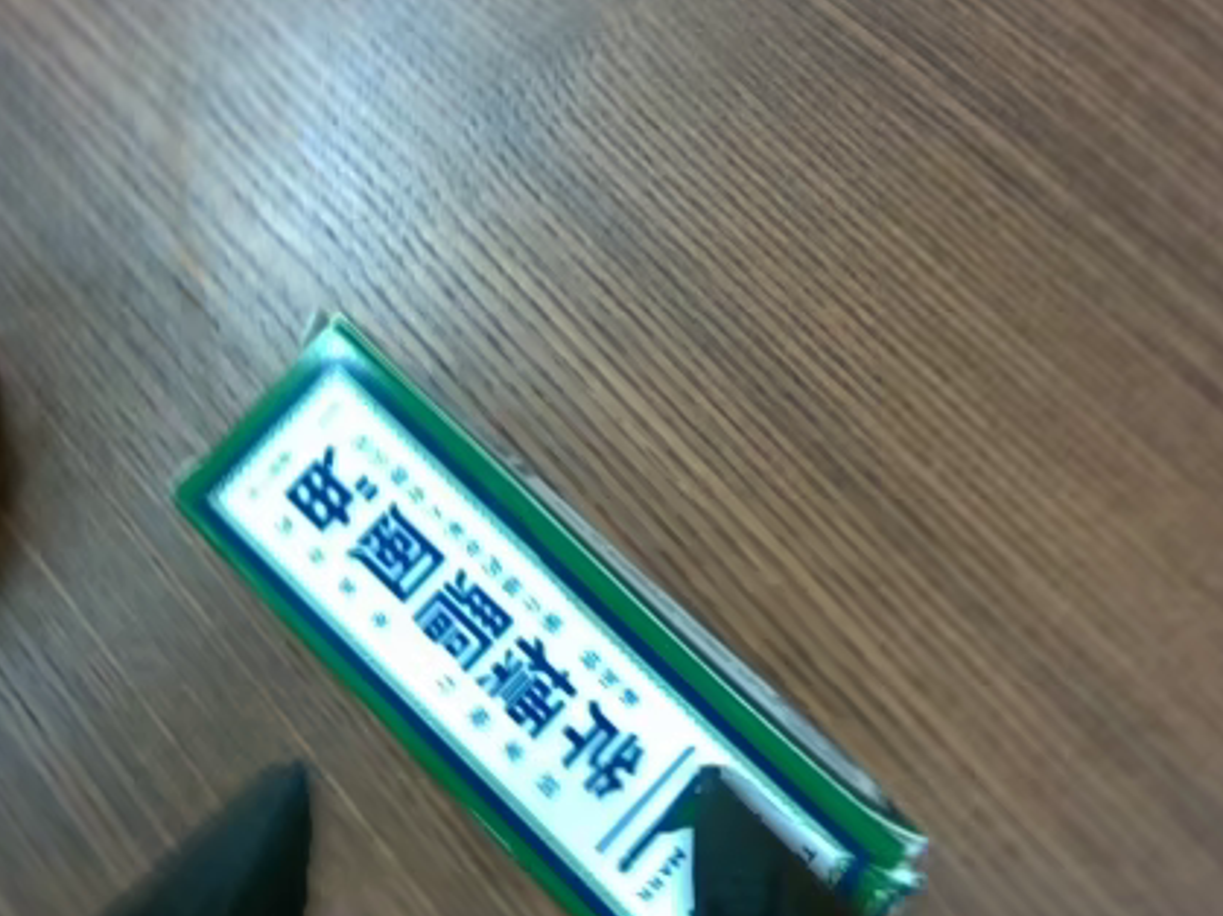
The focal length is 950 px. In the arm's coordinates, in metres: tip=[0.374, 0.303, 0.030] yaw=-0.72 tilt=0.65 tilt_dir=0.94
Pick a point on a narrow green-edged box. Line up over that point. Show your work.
Narrow green-edged box: pixel (538, 669)
Where the gripper would land: (507, 789)
Gap right in the picture ≈ 0.004 m
Gap up in the picture ≈ 0.014 m
Picture right, in the arm's axes = (cos(yaw), sin(yaw)) = (cos(-0.72), sin(-0.72)) = (0.752, -0.659)
Picture up, in the arm's axes = (-sin(yaw), cos(yaw)) = (0.659, 0.752)
Move = gap right × picture right + gap up × picture up = 0.004 × (0.752, -0.659) + 0.014 × (0.659, 0.752) = (0.012, 0.008) m
Goal = tip + move = (0.374, 0.303) + (0.012, 0.008) = (0.386, 0.311) m
Length of the move = √(0.012² + 0.008²) = 0.014 m
Lined up to begin with (within 0.02 m)? 0.014 < 0.02, so yes
